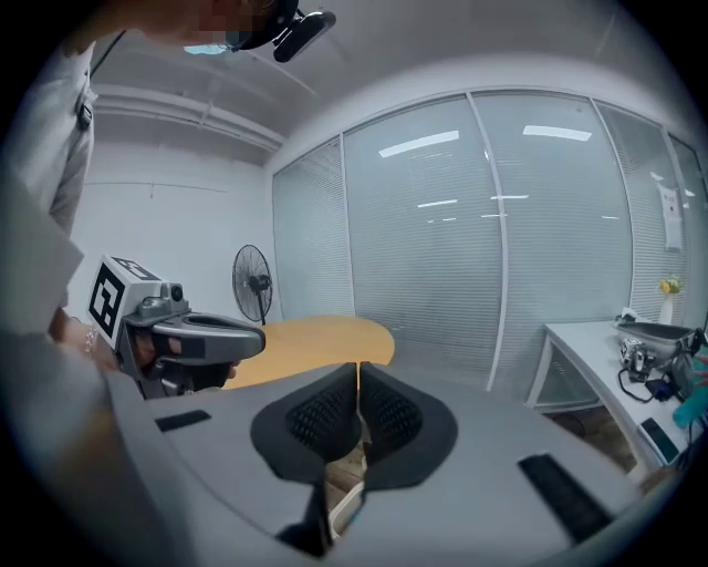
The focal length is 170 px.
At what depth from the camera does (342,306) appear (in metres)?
1.462

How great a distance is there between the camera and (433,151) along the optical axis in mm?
888

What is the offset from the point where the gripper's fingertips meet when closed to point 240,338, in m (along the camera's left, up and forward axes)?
(0.099, 0.002, 0.026)

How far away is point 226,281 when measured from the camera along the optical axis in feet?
4.989

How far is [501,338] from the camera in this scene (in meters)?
0.834

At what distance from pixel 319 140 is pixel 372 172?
745 millimetres

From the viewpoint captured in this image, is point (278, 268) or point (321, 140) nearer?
point (321, 140)

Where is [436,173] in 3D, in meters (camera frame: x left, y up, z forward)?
(-0.516, 0.702, 0.911)

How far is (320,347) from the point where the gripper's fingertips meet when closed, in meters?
0.792

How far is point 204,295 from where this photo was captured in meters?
1.328

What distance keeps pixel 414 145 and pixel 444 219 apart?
0.576 meters

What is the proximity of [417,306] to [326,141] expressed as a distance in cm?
163.9

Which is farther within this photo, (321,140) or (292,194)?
(292,194)

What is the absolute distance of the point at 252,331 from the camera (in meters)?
0.147

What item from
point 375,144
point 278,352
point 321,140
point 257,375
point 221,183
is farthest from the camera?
point 221,183

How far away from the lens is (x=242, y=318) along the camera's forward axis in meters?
1.637

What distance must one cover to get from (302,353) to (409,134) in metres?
1.550

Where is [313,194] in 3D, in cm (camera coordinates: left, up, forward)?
(40.0, 82.8, 145.0)

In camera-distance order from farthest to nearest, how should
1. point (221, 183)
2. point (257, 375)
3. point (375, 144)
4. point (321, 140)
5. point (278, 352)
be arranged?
point (221, 183) > point (321, 140) > point (375, 144) > point (278, 352) > point (257, 375)

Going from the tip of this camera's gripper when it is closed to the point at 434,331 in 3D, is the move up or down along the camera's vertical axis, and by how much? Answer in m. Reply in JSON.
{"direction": "down", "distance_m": 0.289}

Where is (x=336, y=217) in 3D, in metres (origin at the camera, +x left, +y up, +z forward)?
(0.163, 0.545, 1.356)

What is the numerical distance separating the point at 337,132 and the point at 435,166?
93.9cm

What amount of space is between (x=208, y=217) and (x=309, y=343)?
170.6 cm

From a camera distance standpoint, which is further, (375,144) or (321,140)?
(321,140)

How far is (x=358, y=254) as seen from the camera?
1.301 metres

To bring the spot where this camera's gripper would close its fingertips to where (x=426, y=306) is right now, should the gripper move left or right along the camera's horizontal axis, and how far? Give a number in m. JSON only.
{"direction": "right", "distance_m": 0.484}

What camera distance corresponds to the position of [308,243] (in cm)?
157.1
